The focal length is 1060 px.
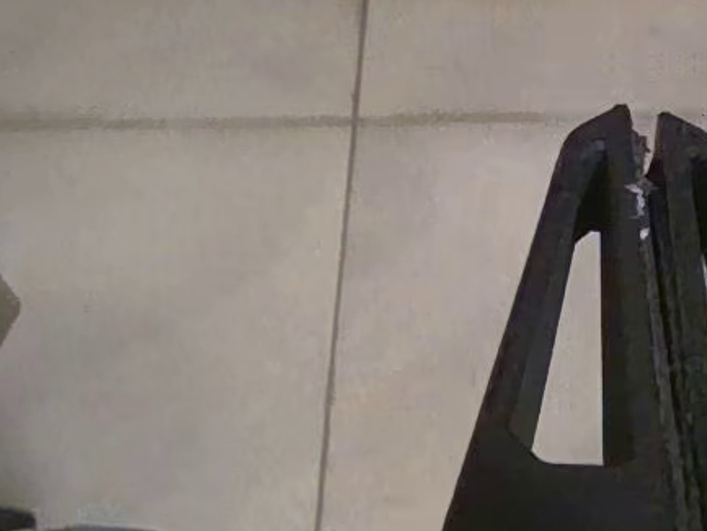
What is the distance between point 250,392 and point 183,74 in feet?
0.94

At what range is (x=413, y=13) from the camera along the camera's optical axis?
35.70 inches

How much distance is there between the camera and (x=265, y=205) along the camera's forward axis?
2.838 feet

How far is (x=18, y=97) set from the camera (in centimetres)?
94.5

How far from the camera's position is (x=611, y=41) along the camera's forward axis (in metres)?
0.86

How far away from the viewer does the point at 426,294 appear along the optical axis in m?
0.81

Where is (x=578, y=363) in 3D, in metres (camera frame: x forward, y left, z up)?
(0.741, -0.159, -0.068)

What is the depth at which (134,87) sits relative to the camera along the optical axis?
927 millimetres

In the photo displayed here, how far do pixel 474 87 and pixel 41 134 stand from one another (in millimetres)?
356

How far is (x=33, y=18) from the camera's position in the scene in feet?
3.19

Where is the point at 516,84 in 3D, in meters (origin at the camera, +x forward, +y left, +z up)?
(0.864, -0.135, 0.150)

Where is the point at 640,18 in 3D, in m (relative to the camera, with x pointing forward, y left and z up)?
(0.864, -0.241, 0.208)

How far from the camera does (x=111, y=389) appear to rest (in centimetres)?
83.2

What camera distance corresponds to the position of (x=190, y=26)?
0.94 metres

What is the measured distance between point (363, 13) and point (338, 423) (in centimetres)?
35.2

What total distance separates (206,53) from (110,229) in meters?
0.17

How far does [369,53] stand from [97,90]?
0.23m
